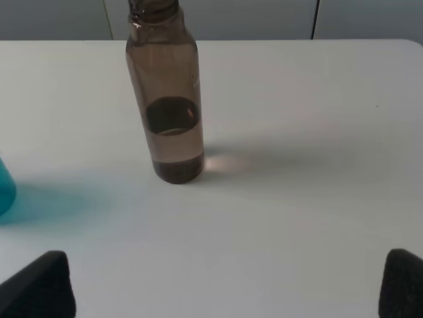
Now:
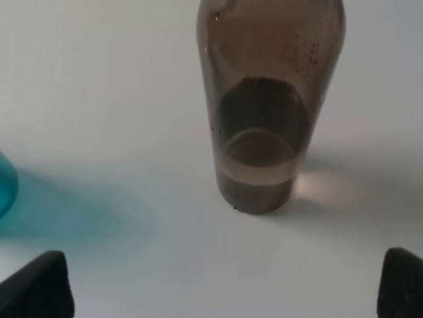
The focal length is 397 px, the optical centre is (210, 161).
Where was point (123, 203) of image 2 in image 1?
[92, 192]
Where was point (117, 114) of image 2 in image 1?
[81, 141]
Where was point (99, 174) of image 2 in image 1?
[73, 178]
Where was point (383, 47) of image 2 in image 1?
[252, 81]
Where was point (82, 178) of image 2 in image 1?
[61, 182]
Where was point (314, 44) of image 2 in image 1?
[182, 54]
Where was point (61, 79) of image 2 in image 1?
[37, 126]
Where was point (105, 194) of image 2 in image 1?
[78, 189]
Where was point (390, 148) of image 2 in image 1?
[263, 135]
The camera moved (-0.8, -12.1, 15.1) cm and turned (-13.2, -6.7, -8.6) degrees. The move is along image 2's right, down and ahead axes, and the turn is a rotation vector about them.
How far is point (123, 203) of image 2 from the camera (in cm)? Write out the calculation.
Match in image 1: (92, 192)
Lens distortion: small
With the camera's turn undone = (92, 192) rotated by (13.2, 6.7, 8.6) degrees = (143, 86)
Shift in y = 86 − 203 = -117 px
Pixels from centre = 86 − 161 = -75 px
Depth = (focal length × move down − pixels from centre × move ahead) / shift = (397 × (-12.1) − (-75) × 15.1) / (-117) = (-4803.7 − (-1132.5)) / (-117) = -3671.2 / (-117) = 31.4 cm
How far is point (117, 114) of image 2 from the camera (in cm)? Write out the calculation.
Match in image 1: (81, 141)
Lens distortion: small
With the camera's turn undone = (81, 141) rotated by (13.2, 6.7, 8.6) degrees = (138, 33)
Shift in y = 33 − 114 = -81 px
Pixels from centre = 33 − 161 = -128 px
Depth = (focal length × move down − pixels from centre × move ahead) / shift = (397 × (-12.1) − (-128) × 15.1) / (-81) = (-4803.7 − (-1932.8)) / (-81) = -2870.9 / (-81) = 35.4 cm
